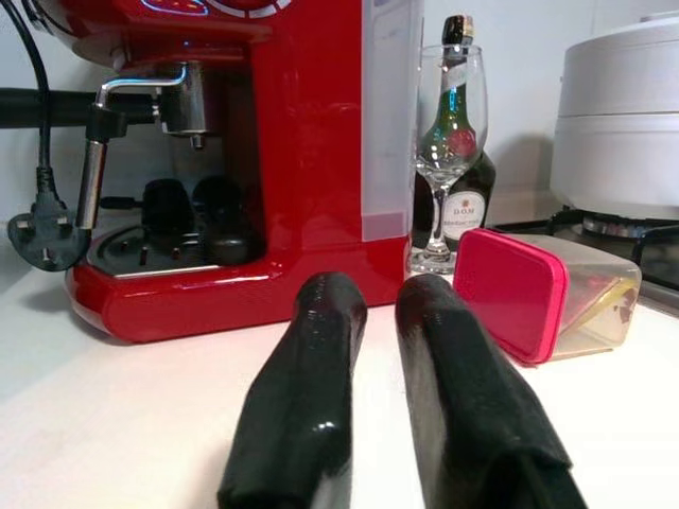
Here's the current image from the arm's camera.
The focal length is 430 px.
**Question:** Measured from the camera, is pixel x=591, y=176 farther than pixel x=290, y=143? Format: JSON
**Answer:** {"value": true}

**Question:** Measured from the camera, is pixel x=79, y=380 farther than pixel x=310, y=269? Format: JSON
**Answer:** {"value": false}

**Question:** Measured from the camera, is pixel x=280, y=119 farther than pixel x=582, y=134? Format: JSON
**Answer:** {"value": false}

